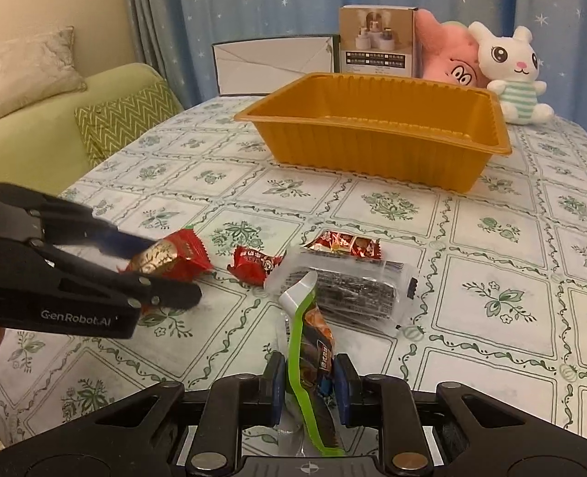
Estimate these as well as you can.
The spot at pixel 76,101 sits 1081 millimeters from the camera.
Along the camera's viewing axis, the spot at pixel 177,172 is 400 millimeters out.
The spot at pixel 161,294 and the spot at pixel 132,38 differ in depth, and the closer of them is the spot at pixel 161,294.
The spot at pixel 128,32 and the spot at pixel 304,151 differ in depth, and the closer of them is the spot at pixel 304,151.
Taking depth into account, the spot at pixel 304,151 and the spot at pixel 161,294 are 230 millimeters apart.
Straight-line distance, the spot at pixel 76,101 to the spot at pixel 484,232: 1417 millimeters.
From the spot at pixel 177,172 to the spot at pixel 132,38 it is 1507 millimeters.
